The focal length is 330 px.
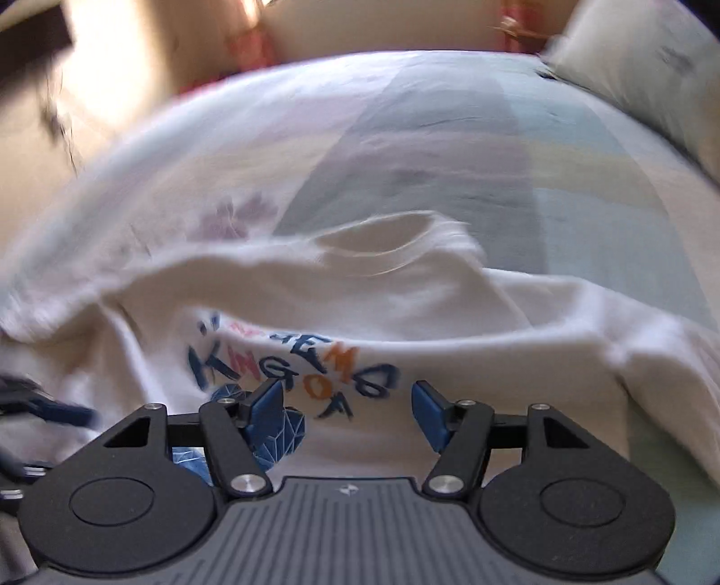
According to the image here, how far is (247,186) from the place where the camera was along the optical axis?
28.2 cm

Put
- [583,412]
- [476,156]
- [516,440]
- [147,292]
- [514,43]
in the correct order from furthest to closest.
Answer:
[514,43] > [476,156] > [147,292] > [583,412] > [516,440]

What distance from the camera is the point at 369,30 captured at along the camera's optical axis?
5.234 ft

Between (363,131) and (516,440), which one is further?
(363,131)

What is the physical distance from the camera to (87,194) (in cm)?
30.9

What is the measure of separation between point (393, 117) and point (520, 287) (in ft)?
1.109

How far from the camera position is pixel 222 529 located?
4.3 centimetres

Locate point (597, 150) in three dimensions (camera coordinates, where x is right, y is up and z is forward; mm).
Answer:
(404, 261, 388)

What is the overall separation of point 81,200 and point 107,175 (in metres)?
0.057

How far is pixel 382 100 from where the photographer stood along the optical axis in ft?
1.448

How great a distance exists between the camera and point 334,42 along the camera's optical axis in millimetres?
1703

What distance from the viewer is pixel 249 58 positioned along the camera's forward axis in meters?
1.767

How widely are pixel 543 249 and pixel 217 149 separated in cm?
36.1

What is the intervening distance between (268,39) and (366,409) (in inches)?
103.50

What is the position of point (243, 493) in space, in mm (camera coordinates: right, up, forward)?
(-20, -34, 54)

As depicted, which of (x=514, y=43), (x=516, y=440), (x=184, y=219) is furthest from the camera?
(x=514, y=43)

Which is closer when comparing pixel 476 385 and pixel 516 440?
pixel 516 440

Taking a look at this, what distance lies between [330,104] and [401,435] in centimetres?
46.9

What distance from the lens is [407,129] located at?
0.358 meters

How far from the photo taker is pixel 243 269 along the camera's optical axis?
0.175 metres

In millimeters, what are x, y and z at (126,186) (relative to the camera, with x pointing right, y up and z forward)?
(-263, 145, 312)

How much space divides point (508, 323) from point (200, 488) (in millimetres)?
138

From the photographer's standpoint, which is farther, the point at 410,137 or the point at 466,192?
the point at 410,137
